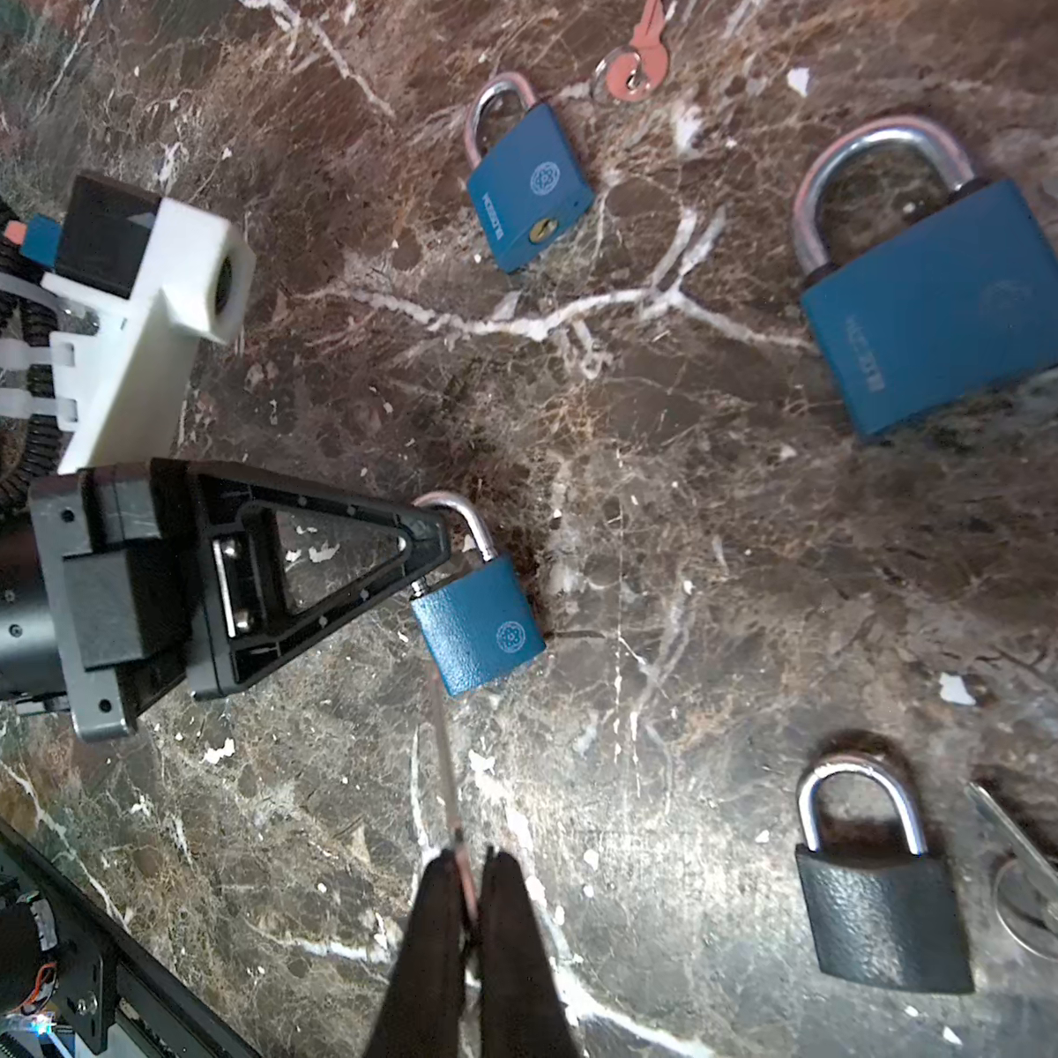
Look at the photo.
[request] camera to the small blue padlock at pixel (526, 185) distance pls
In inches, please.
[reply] 7.8
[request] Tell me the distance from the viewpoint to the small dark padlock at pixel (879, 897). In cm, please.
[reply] 14.4
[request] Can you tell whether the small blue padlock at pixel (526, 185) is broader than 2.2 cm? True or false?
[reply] True.
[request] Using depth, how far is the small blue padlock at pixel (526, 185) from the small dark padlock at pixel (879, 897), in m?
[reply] 0.216
